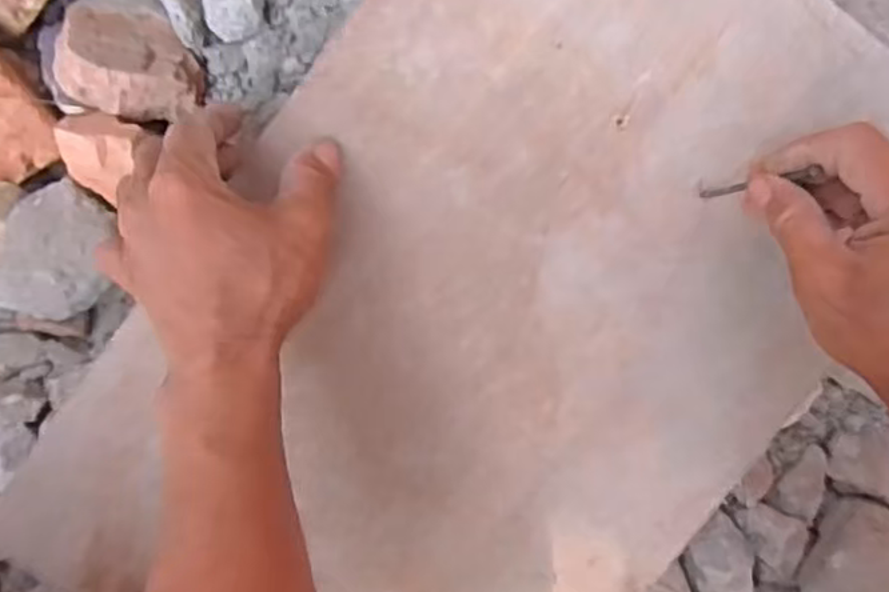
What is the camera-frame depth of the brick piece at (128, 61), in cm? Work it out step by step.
Edge pixels: (51, 69), (202, 70)
Actual size across the view ≈ 8.3 cm
Size in the image = √((202 − 51)² + (70 − 69)²) = 151 px
Focal length ≈ 830 px
Depth = focal length × actual size ÷ size in the image = 830 × 8.3 ÷ 151 = 45.6 cm
